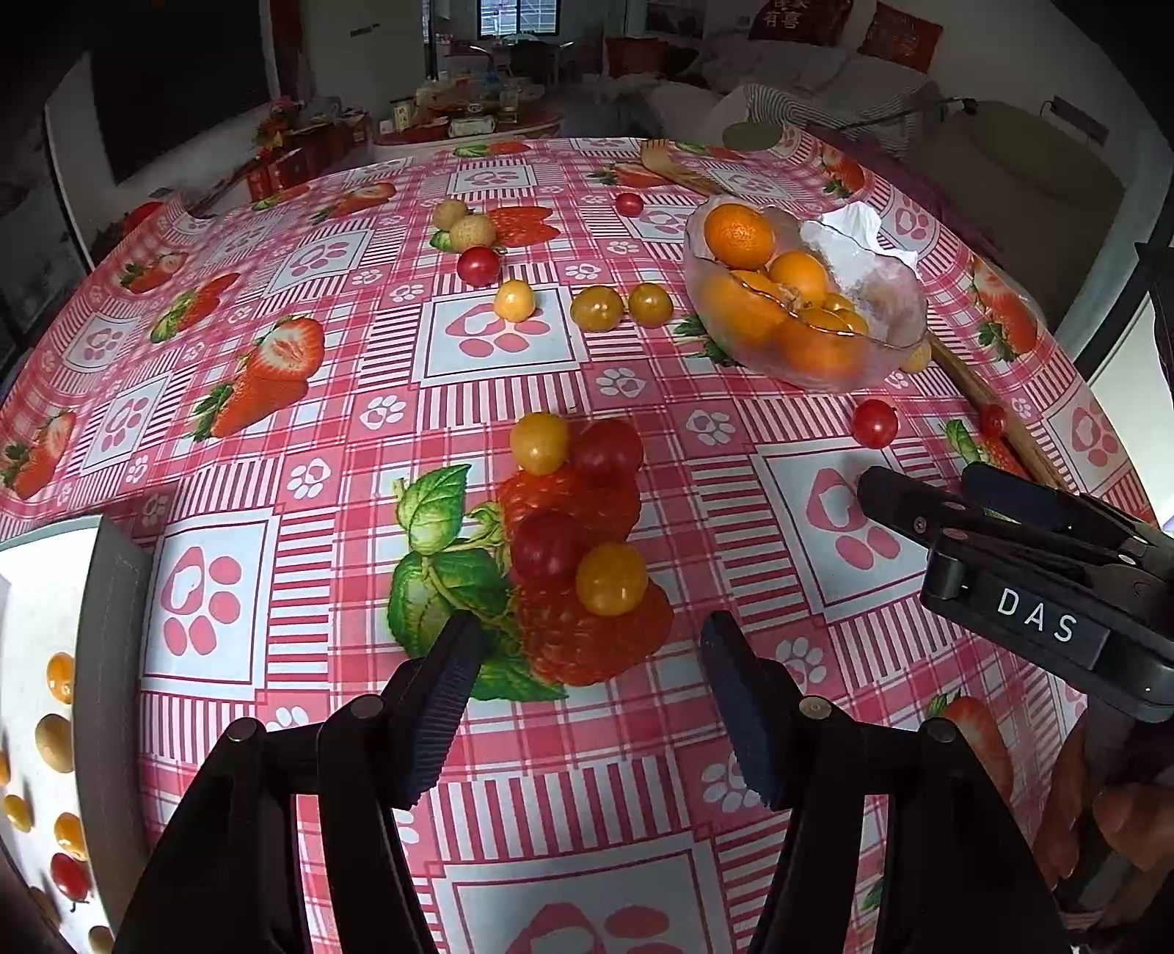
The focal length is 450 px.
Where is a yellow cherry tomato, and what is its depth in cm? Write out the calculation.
Position in the image: (540, 439)
Edge pixels: (539, 412), (539, 475)
Size in the image = 475 - 412 = 63 px
Physical size ≈ 2.1 cm
Depth = focal length × physical size / size in the image = 450 × 2.1 / 63 = 15.0 cm
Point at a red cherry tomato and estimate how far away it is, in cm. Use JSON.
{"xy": [874, 422], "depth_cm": 15.9}
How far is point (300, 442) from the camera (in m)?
0.16
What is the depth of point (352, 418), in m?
0.17
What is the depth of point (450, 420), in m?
0.17
